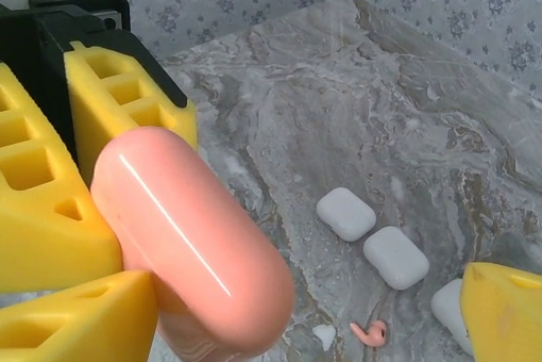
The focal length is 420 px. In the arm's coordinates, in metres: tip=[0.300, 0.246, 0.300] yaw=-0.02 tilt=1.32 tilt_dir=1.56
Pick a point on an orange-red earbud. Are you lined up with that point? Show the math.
Orange-red earbud: at (370, 332)
Going straight down, the gripper lands: below the picture
Offset right in the picture: about 0.043 m
Offset up in the picture: about 0.103 m
Picture right, in the arm's axes = (cos(yaw), sin(yaw)) = (cos(-0.02), sin(-0.02)) = (1.000, -0.020)
Picture up, in the arm's axes = (-sin(yaw), cos(yaw)) = (0.020, 1.000)
Move = offset right * picture right + offset up * picture up = 0.043 * (1.000, -0.020) + 0.103 * (0.020, 1.000) = (0.045, 0.102) m
Goal = tip + move = (0.300, 0.246) + (0.045, 0.102) = (0.345, 0.348) m
Length of the move = sqrt(0.045^2 + 0.102^2) = 0.111 m
Lined up (within 0.02 m)? 0.111 >= 0.02, so no
